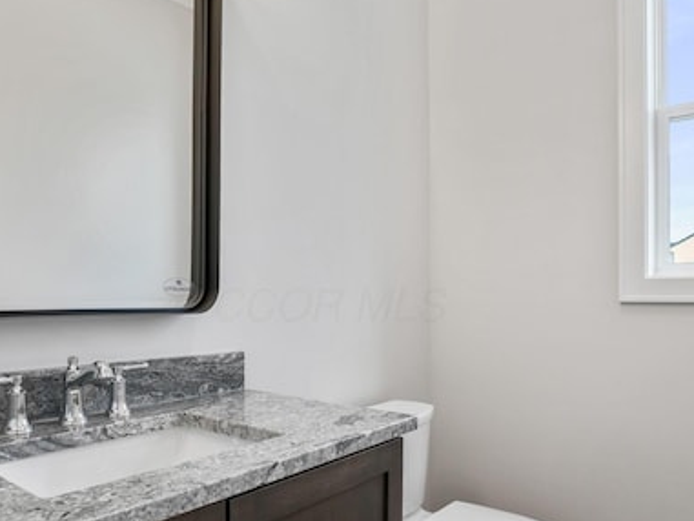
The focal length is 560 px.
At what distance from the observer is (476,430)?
2.18 metres

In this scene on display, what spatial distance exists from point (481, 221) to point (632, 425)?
898 mm

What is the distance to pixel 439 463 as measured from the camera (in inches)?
89.0

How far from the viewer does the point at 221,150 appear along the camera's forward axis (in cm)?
150

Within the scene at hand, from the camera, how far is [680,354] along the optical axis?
5.96 feet

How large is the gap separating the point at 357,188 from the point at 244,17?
0.65 m

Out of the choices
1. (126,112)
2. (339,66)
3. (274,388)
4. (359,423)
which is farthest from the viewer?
(339,66)

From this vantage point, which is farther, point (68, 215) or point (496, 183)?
point (496, 183)

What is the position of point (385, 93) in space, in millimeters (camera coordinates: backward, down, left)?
(-2140, -613, -140)

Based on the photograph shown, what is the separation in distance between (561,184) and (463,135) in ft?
1.46

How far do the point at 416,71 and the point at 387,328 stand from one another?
41.1 inches

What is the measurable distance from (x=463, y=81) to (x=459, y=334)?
39.7 inches

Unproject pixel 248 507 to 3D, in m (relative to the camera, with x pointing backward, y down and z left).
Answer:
(-0.81, 0.37, 0.15)

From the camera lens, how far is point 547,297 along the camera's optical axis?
206 cm

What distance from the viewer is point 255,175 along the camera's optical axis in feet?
5.27

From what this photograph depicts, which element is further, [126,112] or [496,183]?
[496,183]

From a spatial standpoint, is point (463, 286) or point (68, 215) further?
point (463, 286)

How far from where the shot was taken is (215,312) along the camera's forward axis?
147cm

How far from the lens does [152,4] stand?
4.49 feet

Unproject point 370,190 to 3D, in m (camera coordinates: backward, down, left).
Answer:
(-2.04, -0.25, -0.08)

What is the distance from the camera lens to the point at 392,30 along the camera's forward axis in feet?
7.21

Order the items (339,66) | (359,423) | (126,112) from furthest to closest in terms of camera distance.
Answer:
(339,66)
(126,112)
(359,423)

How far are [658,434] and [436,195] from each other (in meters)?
1.18
